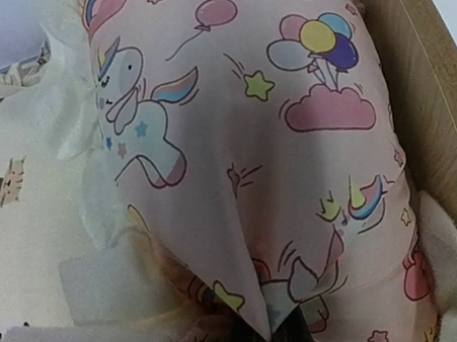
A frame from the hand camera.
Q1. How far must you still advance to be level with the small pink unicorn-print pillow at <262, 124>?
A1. 2.5 cm

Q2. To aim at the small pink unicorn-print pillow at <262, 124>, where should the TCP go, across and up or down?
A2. left by 0.3 cm / up by 4.9 cm

